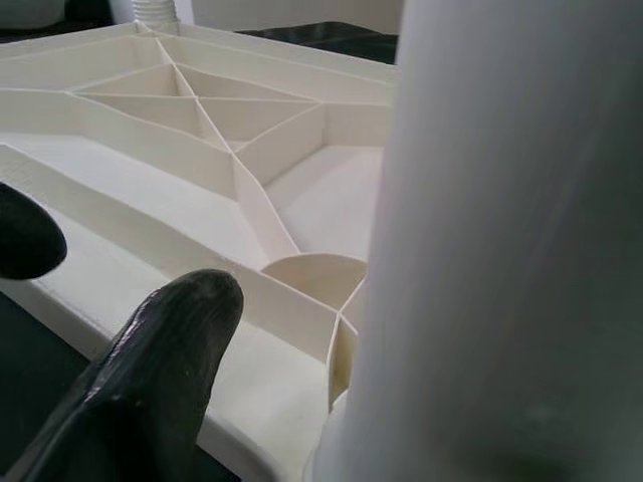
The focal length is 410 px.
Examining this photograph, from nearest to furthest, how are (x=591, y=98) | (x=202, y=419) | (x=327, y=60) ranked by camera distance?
(x=591, y=98), (x=202, y=419), (x=327, y=60)

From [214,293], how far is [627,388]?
7.0cm

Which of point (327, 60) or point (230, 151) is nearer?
point (230, 151)

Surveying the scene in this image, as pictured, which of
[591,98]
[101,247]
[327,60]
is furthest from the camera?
[327,60]

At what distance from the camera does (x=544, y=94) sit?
0.048 meters

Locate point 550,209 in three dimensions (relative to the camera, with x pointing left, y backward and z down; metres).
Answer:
(-0.029, -0.050, -0.004)

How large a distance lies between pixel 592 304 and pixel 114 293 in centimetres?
14.5

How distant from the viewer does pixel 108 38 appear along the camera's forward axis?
357mm

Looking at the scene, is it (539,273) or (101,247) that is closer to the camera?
(539,273)

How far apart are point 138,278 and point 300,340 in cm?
6.9

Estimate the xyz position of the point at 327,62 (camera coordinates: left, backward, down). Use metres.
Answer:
(-0.005, -0.325, -0.143)

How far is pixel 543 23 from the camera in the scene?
5.5 centimetres

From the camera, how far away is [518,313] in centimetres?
5.6

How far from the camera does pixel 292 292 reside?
126 mm

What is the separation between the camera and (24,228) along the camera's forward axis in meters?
0.100

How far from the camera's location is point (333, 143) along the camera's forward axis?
0.953 ft

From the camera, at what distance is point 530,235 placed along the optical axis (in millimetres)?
52

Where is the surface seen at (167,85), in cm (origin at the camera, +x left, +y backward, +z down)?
(12.3, -32.2, -12.3)

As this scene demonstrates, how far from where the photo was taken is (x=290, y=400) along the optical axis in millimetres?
116

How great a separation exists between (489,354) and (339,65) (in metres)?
0.303

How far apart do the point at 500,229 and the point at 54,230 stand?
0.113 m
